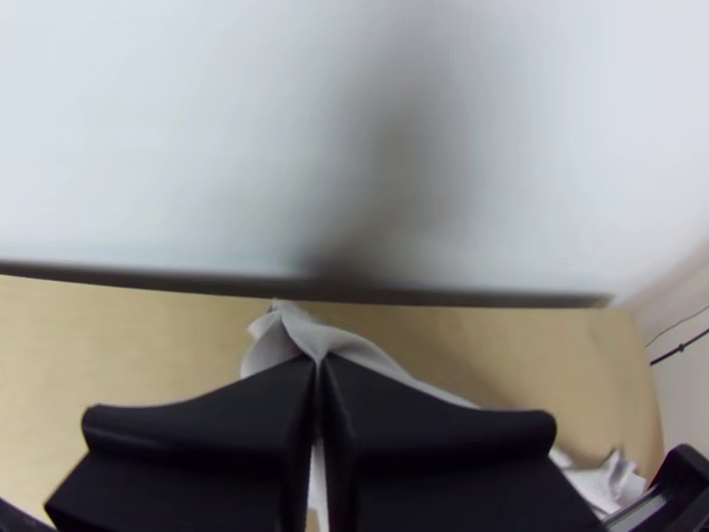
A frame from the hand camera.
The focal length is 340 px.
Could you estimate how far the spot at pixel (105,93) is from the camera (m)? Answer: 0.097 m.
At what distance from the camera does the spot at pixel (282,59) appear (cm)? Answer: 11.3 cm.
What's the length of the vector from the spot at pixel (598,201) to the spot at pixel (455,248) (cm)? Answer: 15.8 cm.
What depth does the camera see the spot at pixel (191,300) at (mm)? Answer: 201 mm.
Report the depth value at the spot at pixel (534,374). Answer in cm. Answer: 31.3 cm.
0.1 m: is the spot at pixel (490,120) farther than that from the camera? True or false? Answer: True.
